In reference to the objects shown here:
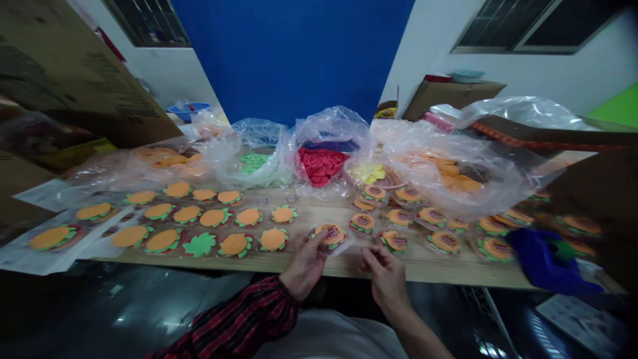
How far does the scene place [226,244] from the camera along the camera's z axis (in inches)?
14.30

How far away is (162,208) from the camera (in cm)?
44.9

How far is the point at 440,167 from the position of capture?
1.927 ft

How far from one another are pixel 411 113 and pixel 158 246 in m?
2.121

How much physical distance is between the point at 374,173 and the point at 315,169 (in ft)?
0.772

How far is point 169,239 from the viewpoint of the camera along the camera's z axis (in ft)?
1.221

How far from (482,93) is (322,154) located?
178.6 cm

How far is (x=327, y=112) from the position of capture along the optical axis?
0.386 m

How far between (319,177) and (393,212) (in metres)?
0.271

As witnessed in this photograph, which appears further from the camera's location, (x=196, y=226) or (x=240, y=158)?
(x=240, y=158)

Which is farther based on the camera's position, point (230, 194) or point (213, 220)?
point (230, 194)

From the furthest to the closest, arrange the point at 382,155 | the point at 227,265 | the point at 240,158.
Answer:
the point at 240,158 > the point at 382,155 > the point at 227,265

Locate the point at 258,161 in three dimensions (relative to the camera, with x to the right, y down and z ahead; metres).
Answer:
(-0.225, -0.102, 0.663)

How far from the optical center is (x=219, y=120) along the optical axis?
0.842 m

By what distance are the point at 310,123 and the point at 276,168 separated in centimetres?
20.2

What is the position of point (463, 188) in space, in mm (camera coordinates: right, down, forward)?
(498, 40, 512)

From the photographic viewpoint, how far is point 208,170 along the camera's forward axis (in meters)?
0.559

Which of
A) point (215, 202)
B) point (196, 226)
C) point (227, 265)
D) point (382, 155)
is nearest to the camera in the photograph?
point (227, 265)

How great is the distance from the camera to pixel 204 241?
0.373m

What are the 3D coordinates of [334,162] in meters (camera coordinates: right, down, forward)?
(0.087, -0.083, 0.595)

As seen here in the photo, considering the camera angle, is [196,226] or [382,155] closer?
[196,226]

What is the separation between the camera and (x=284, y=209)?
0.447 m

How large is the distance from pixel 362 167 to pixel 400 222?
227 millimetres
